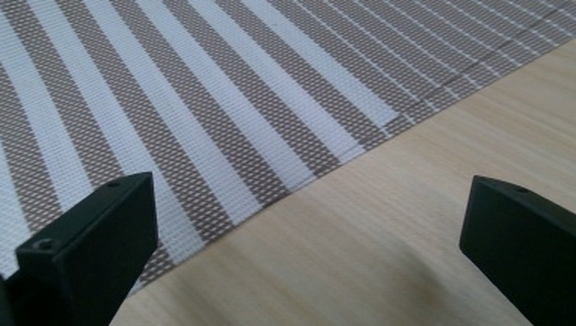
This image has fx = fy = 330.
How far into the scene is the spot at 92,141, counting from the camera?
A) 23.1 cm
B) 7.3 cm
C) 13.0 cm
C) 13.0 cm

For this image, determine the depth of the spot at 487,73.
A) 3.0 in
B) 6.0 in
B) 6.0 in

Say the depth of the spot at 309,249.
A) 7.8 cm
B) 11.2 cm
B) 11.2 cm

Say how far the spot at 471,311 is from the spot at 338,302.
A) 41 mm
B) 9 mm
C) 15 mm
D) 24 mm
A) 41 mm

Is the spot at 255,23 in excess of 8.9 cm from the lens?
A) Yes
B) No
A) Yes

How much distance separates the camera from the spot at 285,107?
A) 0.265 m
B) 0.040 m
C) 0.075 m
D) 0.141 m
D) 0.141 m

